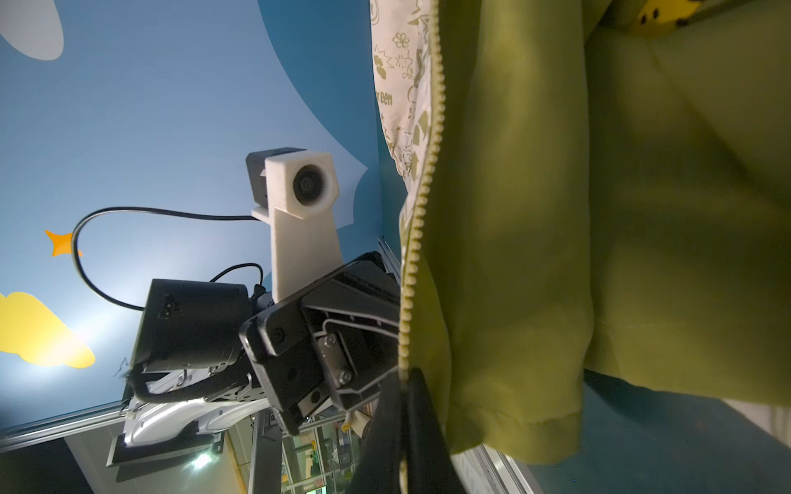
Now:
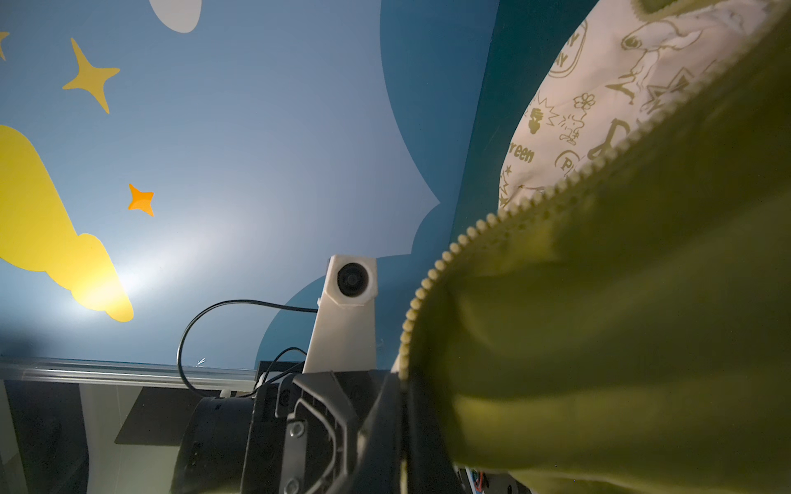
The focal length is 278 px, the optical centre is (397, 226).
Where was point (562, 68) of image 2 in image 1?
[374, 15]
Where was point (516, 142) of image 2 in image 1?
[378, 90]
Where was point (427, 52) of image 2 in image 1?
[315, 25]
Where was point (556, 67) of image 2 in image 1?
[371, 16]
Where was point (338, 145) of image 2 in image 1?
[253, 137]
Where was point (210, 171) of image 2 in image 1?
[130, 196]
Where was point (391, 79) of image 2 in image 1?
[286, 60]
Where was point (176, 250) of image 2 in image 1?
[120, 283]
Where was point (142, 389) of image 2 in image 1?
hidden
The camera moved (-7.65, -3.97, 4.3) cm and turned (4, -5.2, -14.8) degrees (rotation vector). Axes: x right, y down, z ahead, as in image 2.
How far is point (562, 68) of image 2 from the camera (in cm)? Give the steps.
Match in image 1: (374, 15)
Lens distortion: small, but non-square pixels can throw off triangulation
Depth by eye ≈ 20.2 cm
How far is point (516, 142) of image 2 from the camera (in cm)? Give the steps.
Match in image 1: (378, 90)
Lens distortion: small, but non-square pixels can throw off triangulation
Depth by eye ≈ 27.4 cm
